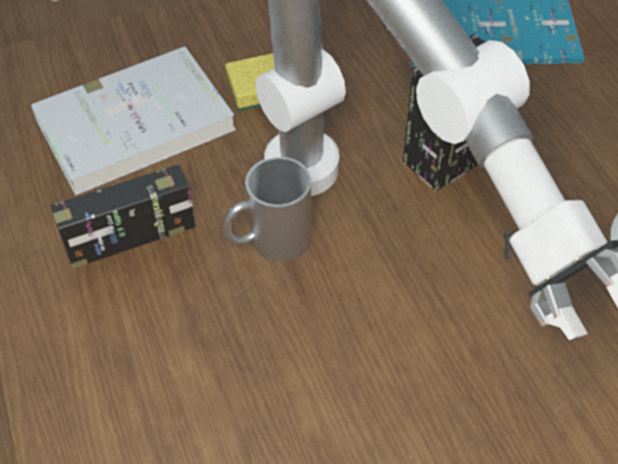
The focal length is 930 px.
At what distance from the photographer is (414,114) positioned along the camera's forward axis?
114.1cm

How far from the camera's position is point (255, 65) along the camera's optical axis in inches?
51.08

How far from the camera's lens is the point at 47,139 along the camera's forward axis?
125.4cm

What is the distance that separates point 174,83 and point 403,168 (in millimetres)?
338

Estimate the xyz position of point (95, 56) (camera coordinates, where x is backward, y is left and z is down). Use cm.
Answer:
(-135.8, 31.4, -25.9)

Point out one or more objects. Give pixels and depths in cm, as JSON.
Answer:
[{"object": "mug", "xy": [275, 223], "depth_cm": 106.7}, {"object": "book", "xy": [132, 118], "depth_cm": 123.7}, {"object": "box", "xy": [124, 215], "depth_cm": 108.8}]

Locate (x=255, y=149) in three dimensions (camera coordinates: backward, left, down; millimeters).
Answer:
(-1240, 72, -110)

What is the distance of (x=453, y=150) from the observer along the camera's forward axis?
114.9 centimetres

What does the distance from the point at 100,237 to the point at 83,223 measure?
36 mm

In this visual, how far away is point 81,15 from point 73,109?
126.3 centimetres

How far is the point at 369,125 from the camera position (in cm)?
126.4

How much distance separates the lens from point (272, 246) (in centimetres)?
110.3

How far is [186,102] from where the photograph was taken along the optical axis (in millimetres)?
1254

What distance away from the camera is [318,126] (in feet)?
3.69
